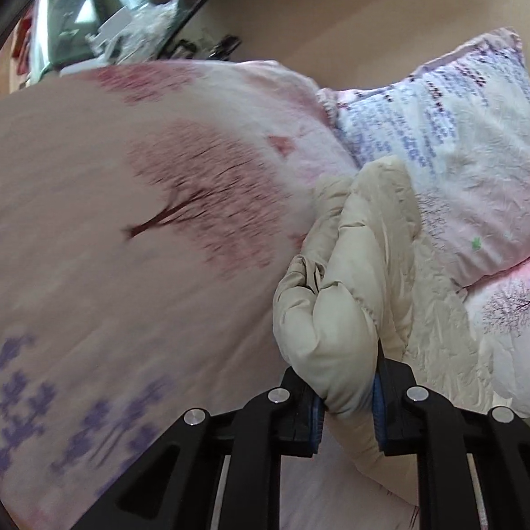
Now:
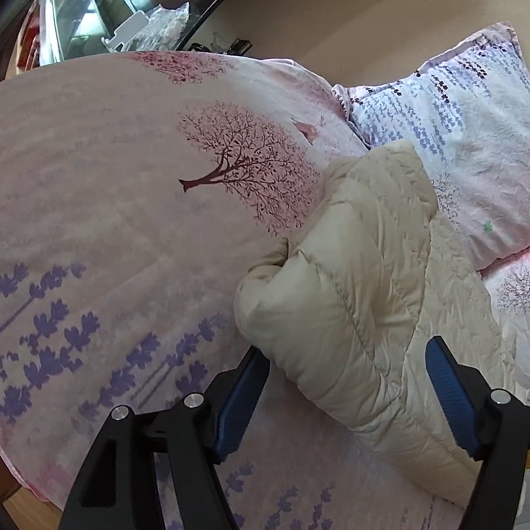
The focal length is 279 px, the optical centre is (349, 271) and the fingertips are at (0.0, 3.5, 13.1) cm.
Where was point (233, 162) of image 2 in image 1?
[186, 196]
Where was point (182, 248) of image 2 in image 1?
[125, 307]
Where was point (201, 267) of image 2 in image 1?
[146, 325]
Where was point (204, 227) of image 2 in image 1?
[148, 280]
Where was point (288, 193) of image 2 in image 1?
[247, 226]
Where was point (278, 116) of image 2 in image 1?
[248, 131]
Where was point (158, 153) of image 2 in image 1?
[102, 197]
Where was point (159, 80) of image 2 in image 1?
[112, 102]
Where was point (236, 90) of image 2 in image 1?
[202, 104]
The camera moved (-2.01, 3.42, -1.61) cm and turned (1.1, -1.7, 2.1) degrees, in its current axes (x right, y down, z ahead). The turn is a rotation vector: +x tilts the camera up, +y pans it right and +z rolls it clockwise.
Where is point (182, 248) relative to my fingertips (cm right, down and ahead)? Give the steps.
Match in image 1: (125, 307)
Lens distortion: too large to triangulate
Depth by eye ≈ 11.9 cm
Right of the camera ≈ -8.2 cm
Down from the camera ≈ -1.1 cm
From the fingertips = (right, down, depth) − fingertips = (-8.2, -1.1, 11.9) − (0.0, 3.5, 13.1) = (-8.2, -4.6, -1.2) cm
Is that point where the fingertips would close? no
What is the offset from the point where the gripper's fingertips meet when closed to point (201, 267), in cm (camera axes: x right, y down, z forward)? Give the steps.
Match in image 1: (146, 325)
Lens distortion: too large to triangulate
Depth by eye ≈ 12.5 cm
Right of the camera ≈ -7.4 cm
Down from the camera ≈ -0.2 cm
From the fingertips = (right, down, depth) − fingertips = (-7.4, -0.2, 12.5) − (0.0, 3.5, 13.1) = (-7.4, -3.7, -0.6) cm
Is that point where the fingertips would close? no
